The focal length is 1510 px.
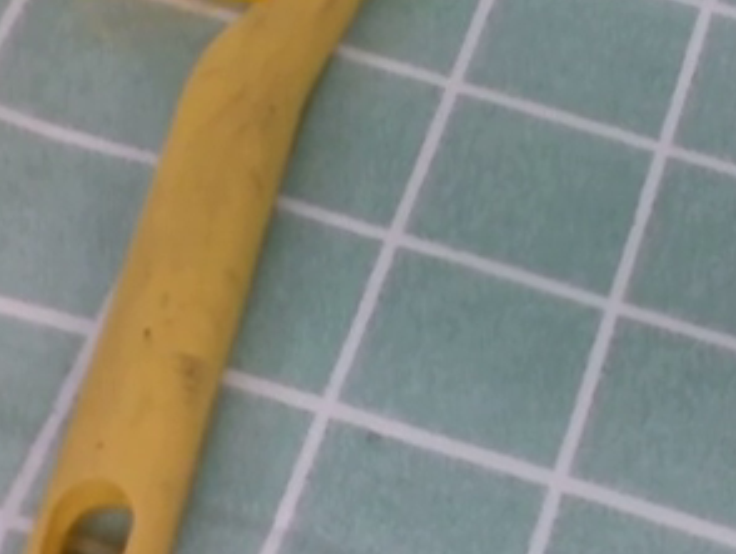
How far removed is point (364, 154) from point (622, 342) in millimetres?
69

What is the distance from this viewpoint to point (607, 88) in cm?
33.7

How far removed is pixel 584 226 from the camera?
322mm

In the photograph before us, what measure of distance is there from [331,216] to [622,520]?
0.290 feet

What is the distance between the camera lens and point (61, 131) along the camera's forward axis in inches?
13.11

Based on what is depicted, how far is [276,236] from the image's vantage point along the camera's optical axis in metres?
0.322

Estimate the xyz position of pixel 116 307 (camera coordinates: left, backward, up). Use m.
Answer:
(0.048, -0.299, -0.006)

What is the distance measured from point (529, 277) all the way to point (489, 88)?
0.153ft

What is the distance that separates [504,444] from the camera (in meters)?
0.302

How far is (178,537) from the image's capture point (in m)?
0.294

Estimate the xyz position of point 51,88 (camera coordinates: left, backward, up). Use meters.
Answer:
(0.068, -0.338, 0.041)

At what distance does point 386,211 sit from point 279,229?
2.3 centimetres

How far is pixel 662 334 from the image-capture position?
0.311m

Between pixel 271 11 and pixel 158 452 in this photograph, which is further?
pixel 271 11

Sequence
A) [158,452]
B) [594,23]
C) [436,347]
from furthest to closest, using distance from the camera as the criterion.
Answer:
[594,23] → [436,347] → [158,452]

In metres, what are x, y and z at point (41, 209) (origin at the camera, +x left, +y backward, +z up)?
(0.067, -0.325, 0.014)

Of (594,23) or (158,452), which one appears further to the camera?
(594,23)

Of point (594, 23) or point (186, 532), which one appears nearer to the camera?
point (186, 532)

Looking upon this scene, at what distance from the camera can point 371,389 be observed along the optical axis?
1.007 ft

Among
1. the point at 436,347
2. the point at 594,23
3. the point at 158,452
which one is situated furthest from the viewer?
the point at 594,23

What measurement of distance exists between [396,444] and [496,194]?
61mm

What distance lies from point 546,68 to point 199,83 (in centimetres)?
7.8

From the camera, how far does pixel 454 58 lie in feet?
1.117
